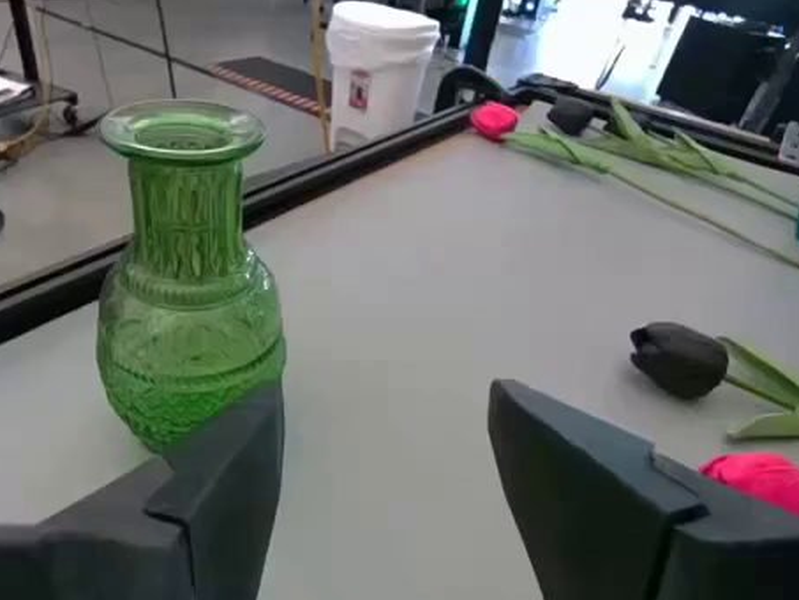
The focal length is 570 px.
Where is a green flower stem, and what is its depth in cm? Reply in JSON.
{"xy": [780, 256], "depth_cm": 45.0}
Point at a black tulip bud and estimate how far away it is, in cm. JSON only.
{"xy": [678, 357], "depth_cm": 29.3}
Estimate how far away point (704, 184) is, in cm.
55.5
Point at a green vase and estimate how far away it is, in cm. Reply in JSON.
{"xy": [187, 334], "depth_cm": 19.4}
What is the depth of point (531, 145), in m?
0.572
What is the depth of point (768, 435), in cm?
28.6
